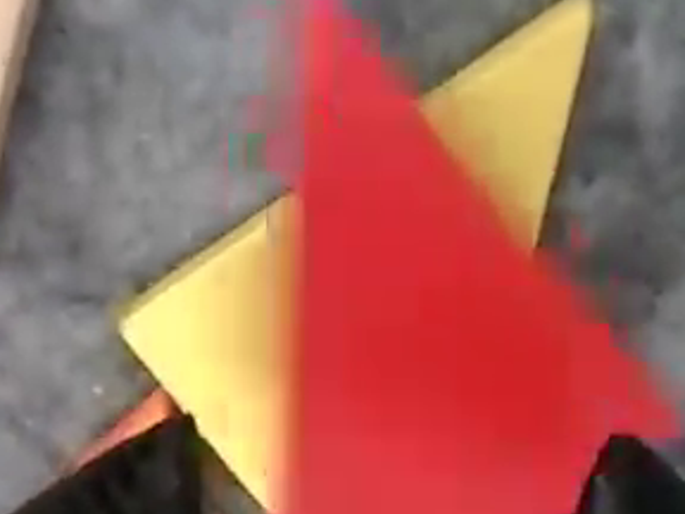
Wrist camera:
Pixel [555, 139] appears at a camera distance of 129 mm.
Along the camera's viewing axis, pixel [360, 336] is 128 mm out.
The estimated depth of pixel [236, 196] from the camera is 136 mm.
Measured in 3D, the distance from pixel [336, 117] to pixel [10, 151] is 42 mm.
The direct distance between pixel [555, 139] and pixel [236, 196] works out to 40 mm.
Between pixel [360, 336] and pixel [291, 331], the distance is 9 mm.
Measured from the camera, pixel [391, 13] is 131 mm away.
